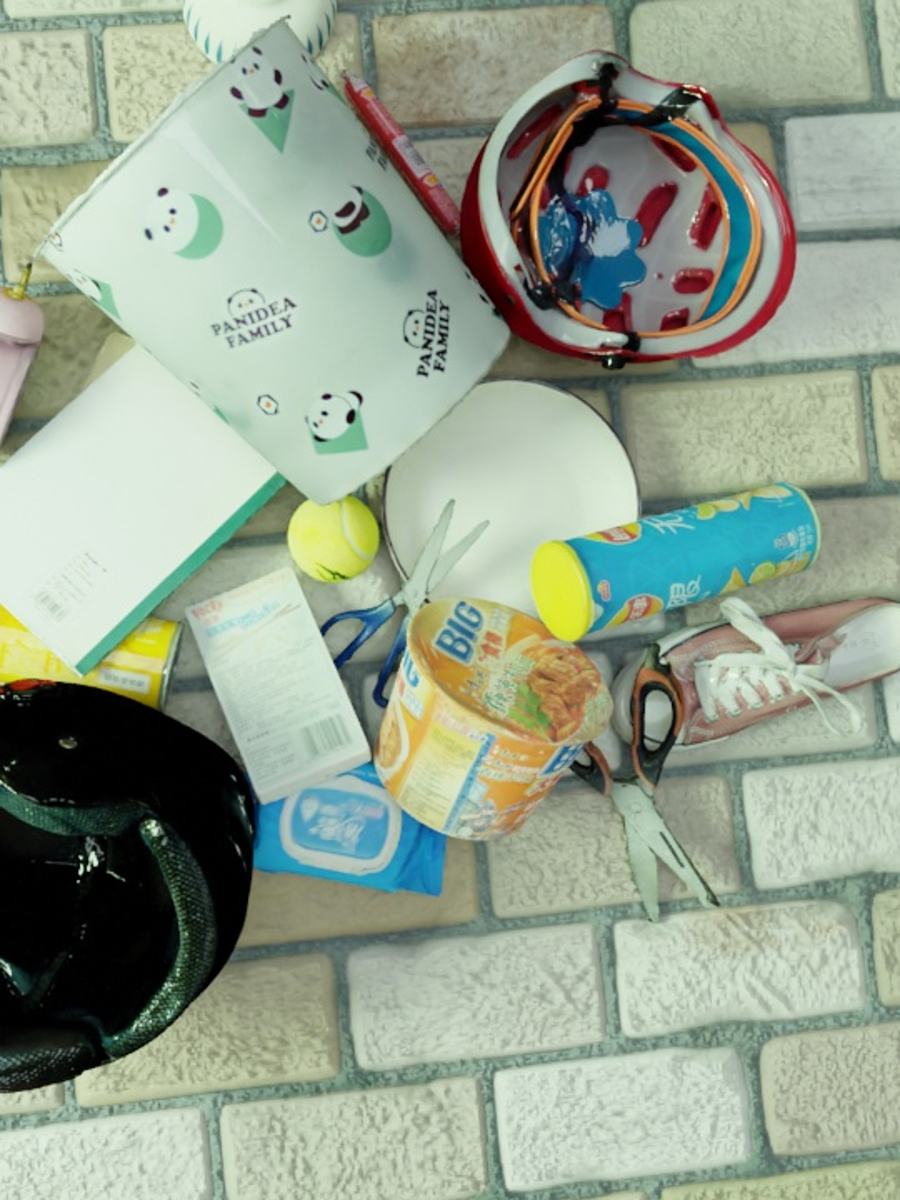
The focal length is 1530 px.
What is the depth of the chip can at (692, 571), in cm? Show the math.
Edges: (533, 599), (819, 525)
Physical span parallel to the image plane ≈ 21.2 cm
Span in pixels = √((819 − 533)² + (599 − 525)²) = 295 px
Depth = focal length × physical span ÷ span in pixels = 1530 × 21.2 ÷ 295 = 110.0 cm
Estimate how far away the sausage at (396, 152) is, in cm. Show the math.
Edges: (345, 74), (458, 230)
Physical span parallel to the image plane ≈ 14.3 cm
Span in pixels = √((458 − 345)² + (230 − 74)²) = 193 px
Depth = focal length × physical span ÷ span in pixels = 1530 × 14.3 ÷ 193 = 113.4 cm
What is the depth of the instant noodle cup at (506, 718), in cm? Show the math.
Edges: (490, 600), (490, 839)
Physical span parallel to the image plane ≈ 16.6 cm
Span in pixels = 839 − 600 = 239 px
Depth = focal length × physical span ÷ span in pixels = 1530 × 16.6 ÷ 239 = 106.3 cm
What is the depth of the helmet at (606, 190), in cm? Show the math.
Edges: (457, 221), (794, 221)
Physical span parallel to the image plane ≈ 24.3 cm
Span in pixels = 794 − 457 = 337 px
Depth = focal length × physical span ÷ span in pixels = 1530 × 24.3 ÷ 337 = 110.3 cm
